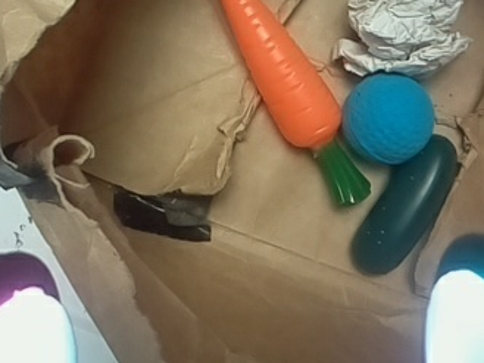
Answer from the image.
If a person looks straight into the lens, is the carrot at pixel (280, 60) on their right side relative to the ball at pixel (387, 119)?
yes

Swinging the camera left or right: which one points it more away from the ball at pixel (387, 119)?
left

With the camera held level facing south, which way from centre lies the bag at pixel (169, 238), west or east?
east

